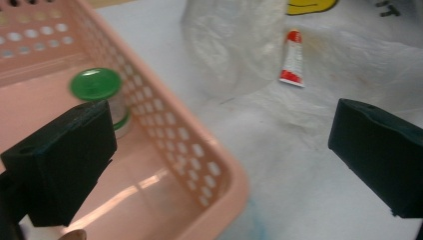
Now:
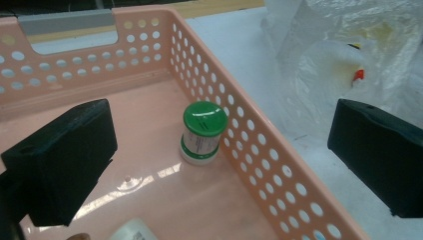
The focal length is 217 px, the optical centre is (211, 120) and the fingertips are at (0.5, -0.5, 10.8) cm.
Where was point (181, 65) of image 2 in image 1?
[90, 46]
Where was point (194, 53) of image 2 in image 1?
[96, 31]
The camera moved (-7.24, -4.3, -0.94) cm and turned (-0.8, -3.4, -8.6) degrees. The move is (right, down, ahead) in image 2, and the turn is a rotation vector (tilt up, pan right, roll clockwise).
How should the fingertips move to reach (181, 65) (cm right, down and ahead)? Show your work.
Match in image 1: (90, 46)
Lens distortion: small
With the camera's turn undone = (90, 46) rotated by (0.8, 3.4, 8.6) degrees = (118, 29)
Disparity in x = 118 - 181 = -63 px
Pixels from centre = 118 - 211 = -93 px
Depth = (focal length × move right - pixels from centre × move ahead) / disparity = (217 × (-7.24) - (-93) × (-0.94)) / (-63) = (-1571.08 - 87.42) / (-63) = -1658.5 / (-63) = 26.3 cm
Right of the camera = (x - centre x) × depth / focal length = (181 - 211) × 26.3 / 217 = -3.6 cm
Down from the camera = (y - centre y) × depth / focal length = (65 - 120) × 26.3 / 217 = -6.7 cm
From the fingertips = (right, down, depth) - fingertips = (-3.6, -6.7, 26.3) - (0.5, -0.5, 10.8) = (-4.1, -6.2, 15.5) cm
Between the fingers? no
